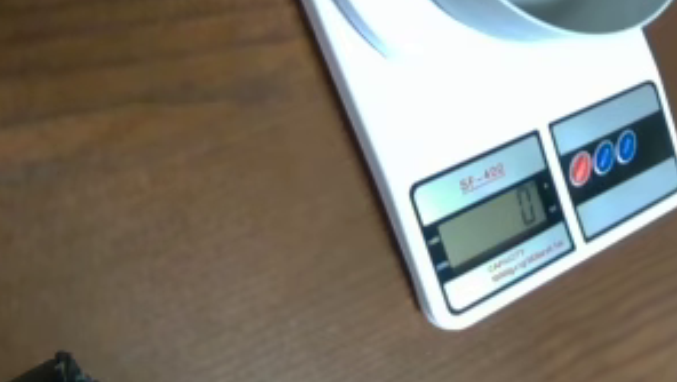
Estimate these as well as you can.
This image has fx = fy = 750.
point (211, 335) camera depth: 278mm
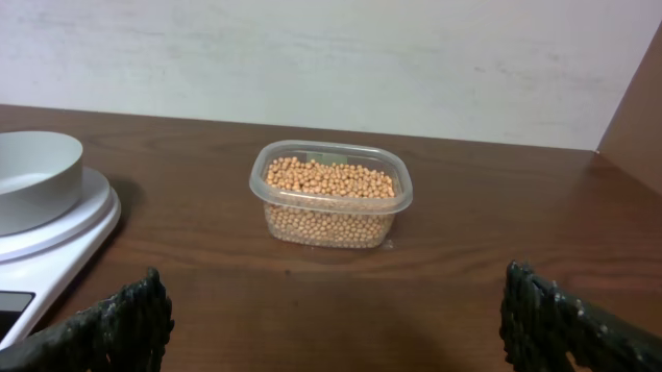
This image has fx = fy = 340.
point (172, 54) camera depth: 542mm
